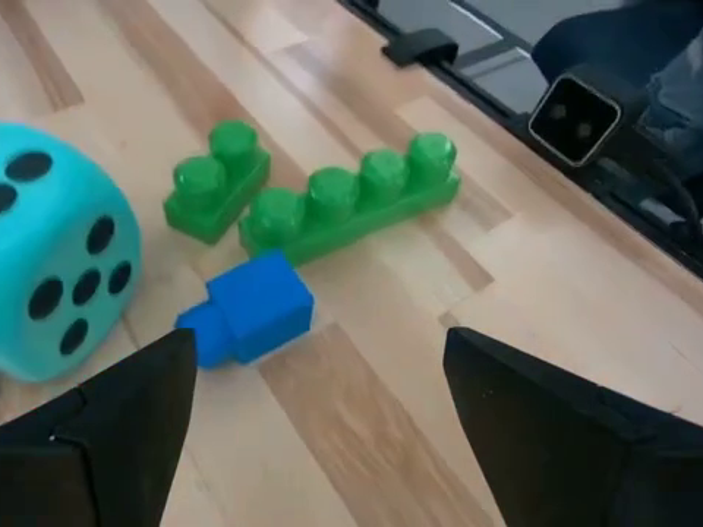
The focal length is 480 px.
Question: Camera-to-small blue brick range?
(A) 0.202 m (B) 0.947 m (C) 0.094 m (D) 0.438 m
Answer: A

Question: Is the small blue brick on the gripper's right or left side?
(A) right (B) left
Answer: B

